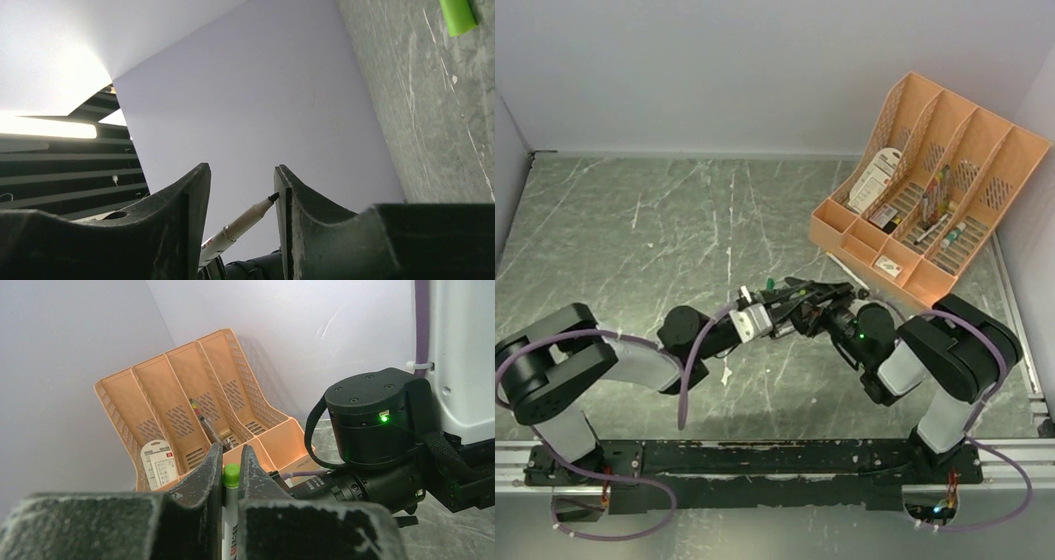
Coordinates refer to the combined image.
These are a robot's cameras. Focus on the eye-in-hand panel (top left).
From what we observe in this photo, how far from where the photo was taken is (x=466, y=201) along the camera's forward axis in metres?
0.253

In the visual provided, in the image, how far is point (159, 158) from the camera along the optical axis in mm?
953

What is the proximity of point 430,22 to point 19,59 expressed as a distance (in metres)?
0.955

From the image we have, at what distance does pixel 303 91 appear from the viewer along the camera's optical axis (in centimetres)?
76.0

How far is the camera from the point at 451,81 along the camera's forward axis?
0.201m

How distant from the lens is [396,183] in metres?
0.683

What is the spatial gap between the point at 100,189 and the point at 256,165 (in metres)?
2.066

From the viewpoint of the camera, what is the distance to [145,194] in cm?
271.6

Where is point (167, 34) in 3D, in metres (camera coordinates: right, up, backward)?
(-0.281, 0.345, -0.836)

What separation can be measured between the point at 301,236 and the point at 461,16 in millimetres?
166

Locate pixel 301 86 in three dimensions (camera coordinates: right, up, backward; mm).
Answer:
(149, 157, -762)

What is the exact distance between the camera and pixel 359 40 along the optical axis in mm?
540

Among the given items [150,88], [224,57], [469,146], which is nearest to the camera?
[469,146]

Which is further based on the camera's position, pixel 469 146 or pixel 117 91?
pixel 117 91

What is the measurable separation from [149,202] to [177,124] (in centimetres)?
86.6

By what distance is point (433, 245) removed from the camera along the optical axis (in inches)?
1.20
